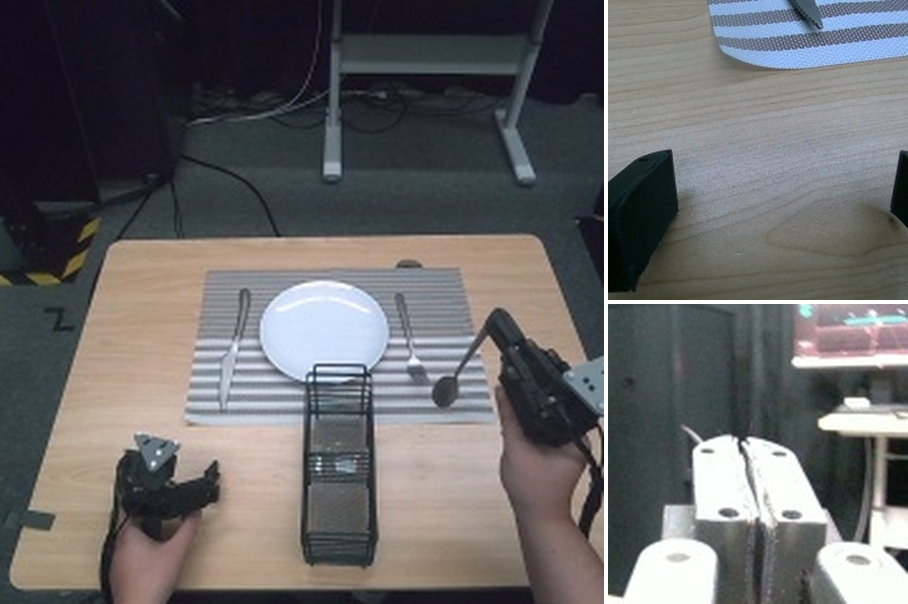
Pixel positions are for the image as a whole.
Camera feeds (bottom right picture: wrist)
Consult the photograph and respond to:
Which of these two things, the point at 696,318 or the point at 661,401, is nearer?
the point at 661,401

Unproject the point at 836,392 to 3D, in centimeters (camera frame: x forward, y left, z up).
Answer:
(202.7, -30.1, 24.6)

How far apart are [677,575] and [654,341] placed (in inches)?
62.31

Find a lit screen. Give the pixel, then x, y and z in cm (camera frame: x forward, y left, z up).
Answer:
(888, 309), at (172.0, -42.9, 48.3)

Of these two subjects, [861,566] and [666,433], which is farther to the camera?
[666,433]

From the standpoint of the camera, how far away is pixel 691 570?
0.219 feet

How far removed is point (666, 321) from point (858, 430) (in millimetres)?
682

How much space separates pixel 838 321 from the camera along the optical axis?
177.2 cm

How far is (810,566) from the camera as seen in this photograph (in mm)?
81

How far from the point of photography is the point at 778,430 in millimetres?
2135

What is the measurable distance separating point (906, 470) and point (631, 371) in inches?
42.46

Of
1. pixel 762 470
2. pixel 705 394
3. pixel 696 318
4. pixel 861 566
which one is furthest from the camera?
pixel 705 394

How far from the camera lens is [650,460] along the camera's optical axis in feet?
5.32

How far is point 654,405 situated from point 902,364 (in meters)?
0.84

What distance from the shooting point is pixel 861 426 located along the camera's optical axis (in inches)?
56.28

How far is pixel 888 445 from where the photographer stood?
193.9 cm

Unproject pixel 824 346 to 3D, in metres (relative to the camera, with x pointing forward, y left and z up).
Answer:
(1.798, -0.228, 0.382)

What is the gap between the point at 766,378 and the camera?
2125 millimetres
